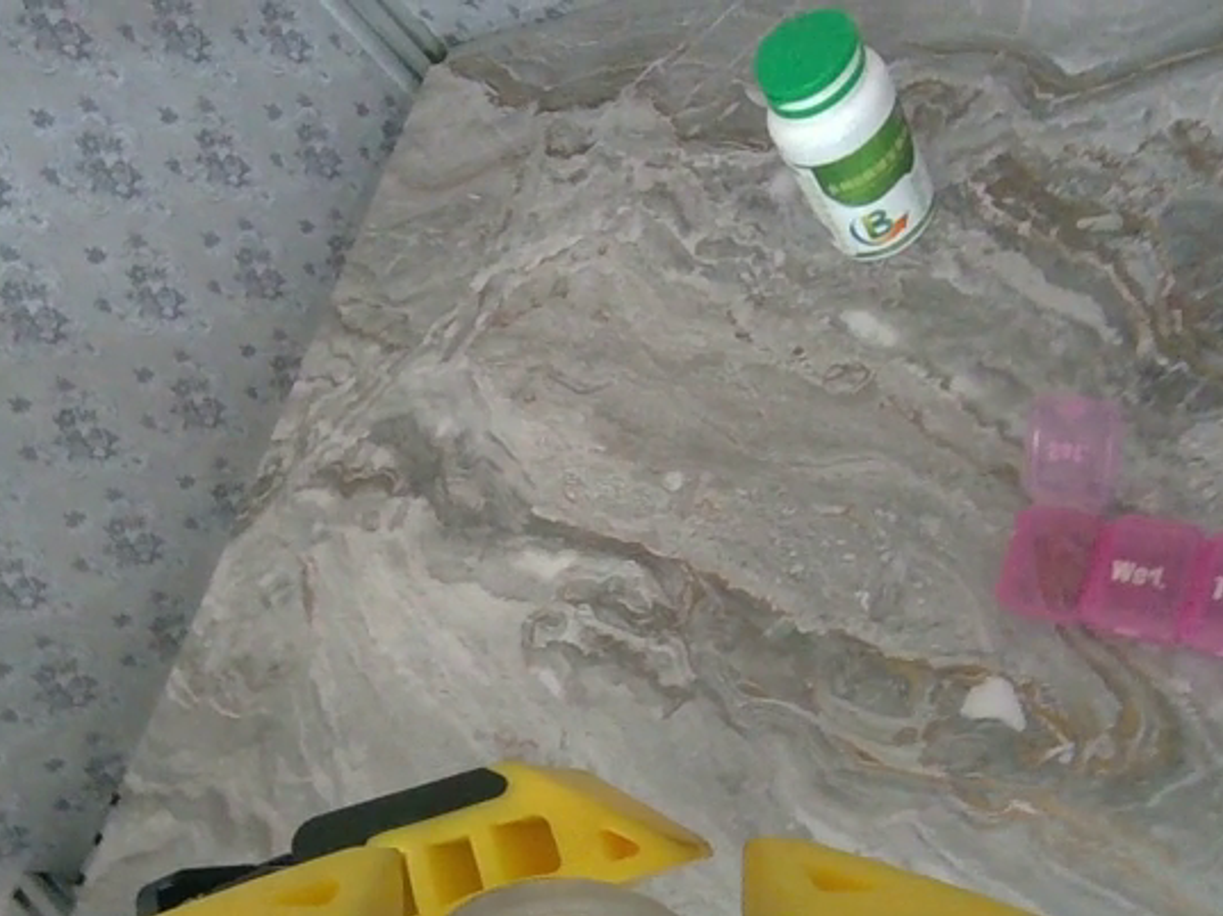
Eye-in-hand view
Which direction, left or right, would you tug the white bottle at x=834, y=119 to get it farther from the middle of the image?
Right
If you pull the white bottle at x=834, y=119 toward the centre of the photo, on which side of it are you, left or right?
Left
